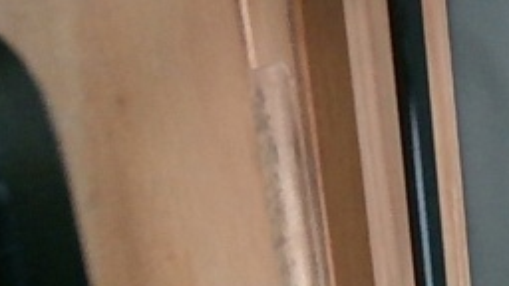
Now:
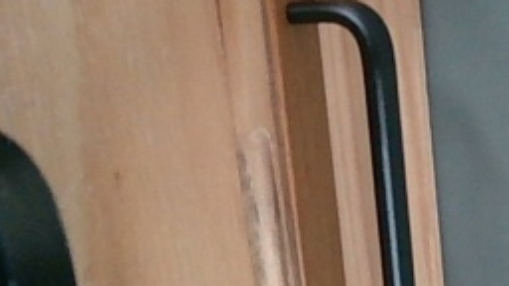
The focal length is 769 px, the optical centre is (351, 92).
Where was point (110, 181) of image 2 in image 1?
[114, 106]
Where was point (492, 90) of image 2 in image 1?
out of view
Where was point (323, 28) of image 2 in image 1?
out of view
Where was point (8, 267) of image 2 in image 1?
out of view
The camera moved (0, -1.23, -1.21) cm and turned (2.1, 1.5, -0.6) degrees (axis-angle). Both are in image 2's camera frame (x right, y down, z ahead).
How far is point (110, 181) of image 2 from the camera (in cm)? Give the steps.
In image 1: (114, 106)
Lens distortion: small
With the camera's turn undone = (114, 106) rotated by (-2.1, -1.5, 0.6) degrees = (91, 132)
Shift in y = 132 - 181 = -49 px
Pixels from centre = 132 - 92 = 40 px
Depth = (focal length * move down - pixels from centre * move ahead) / shift = (769 * (-1.23) - 40 * (-1.21)) / (-49) = (-945.87 - (-48.4)) / (-49) = -897.47 / (-49) = 18.3 cm
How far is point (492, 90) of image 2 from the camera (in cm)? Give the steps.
In image 1: out of view, so can't triangulate
Depth ≈ 37.1 cm
